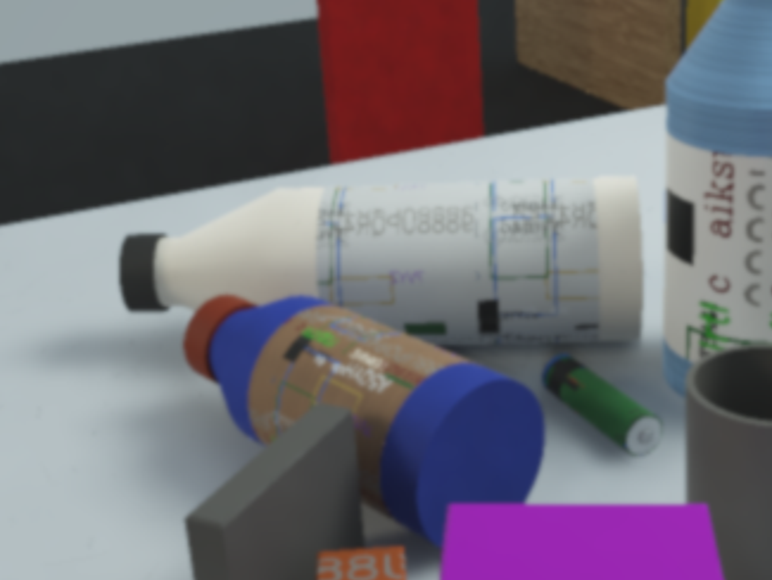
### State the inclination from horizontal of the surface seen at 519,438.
90 degrees.

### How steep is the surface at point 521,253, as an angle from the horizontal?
62 degrees.

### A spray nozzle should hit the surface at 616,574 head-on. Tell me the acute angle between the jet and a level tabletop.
90 degrees.

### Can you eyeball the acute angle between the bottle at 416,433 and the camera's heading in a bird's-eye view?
40 degrees.

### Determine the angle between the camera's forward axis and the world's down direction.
67 degrees.

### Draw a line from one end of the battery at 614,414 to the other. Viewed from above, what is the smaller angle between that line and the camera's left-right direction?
66 degrees.

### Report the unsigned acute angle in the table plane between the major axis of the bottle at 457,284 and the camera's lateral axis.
6 degrees.

